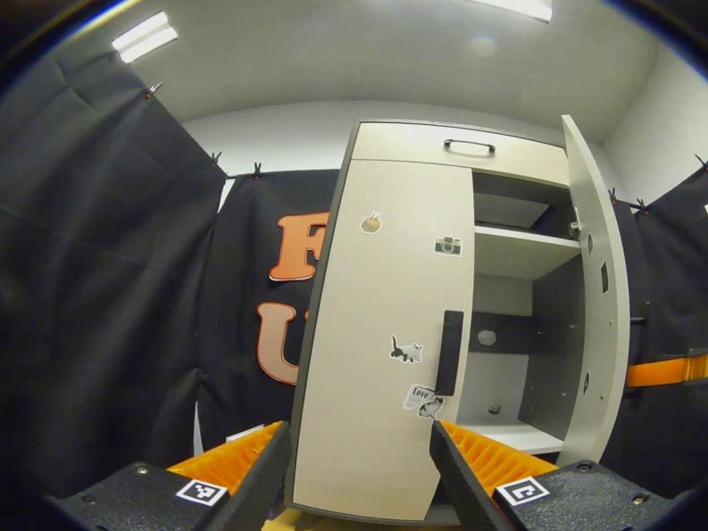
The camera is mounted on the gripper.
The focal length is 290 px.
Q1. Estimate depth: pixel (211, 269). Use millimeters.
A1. About 1058 mm

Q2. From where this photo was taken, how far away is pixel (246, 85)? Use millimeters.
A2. About 1772 mm

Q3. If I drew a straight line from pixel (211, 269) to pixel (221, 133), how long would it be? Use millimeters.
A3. About 1673 mm

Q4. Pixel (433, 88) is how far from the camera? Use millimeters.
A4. About 1693 mm

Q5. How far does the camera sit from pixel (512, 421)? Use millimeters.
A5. About 593 mm

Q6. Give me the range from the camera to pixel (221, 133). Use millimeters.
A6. About 1985 mm

